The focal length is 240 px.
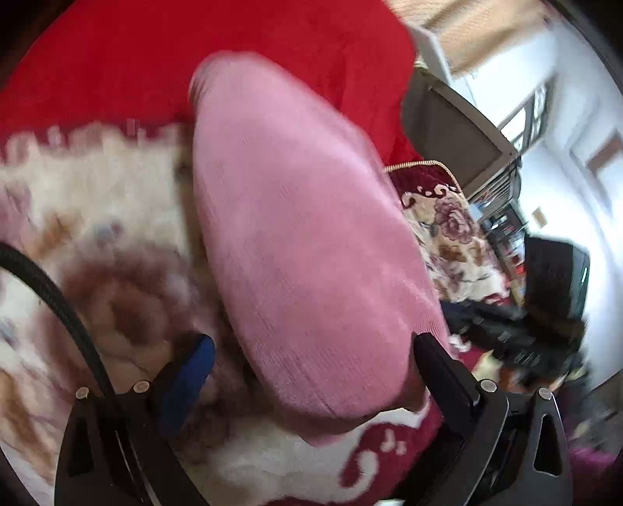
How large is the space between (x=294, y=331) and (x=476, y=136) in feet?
3.21

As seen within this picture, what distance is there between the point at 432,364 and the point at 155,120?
14.55 inches

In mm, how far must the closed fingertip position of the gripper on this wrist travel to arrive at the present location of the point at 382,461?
148

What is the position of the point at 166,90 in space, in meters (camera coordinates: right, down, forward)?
(-0.191, -0.234, 0.206)

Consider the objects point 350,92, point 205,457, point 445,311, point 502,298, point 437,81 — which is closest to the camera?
point 205,457

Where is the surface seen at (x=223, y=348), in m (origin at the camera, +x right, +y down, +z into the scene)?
(-0.052, 0.049, 0.131)

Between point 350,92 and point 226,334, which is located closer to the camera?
point 226,334

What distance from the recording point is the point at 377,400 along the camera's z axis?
0.288 feet

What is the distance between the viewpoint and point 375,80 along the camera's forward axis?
1.354 ft

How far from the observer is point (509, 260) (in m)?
2.53

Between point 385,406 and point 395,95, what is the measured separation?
681mm

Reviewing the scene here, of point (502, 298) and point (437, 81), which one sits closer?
point (502, 298)

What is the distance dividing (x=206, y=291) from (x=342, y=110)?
1.405 ft

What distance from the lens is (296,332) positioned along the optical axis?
93mm

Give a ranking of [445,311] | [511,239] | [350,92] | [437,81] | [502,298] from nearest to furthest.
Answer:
[445,311] < [350,92] < [502,298] < [437,81] < [511,239]

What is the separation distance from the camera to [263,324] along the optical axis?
95 mm

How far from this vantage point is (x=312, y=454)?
0.401 feet

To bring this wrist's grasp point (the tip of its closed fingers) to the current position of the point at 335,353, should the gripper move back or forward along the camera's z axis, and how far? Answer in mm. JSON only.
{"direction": "back", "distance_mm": 39}

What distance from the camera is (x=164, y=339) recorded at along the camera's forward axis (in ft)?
0.36

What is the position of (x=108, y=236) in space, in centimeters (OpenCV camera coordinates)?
(-13.3, -2.0, 11.4)

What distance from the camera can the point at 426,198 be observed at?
1.815 ft

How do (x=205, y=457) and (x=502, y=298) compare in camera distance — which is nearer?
(x=205, y=457)

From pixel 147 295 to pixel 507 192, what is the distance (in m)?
1.30

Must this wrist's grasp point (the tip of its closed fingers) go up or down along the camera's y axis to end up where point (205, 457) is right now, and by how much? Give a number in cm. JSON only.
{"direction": "down", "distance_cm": 7.0}

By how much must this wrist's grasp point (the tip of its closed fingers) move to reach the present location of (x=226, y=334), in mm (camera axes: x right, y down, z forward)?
(-52, 7, 6)

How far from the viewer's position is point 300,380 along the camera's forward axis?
8.8 centimetres

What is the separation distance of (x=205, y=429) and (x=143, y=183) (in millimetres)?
178
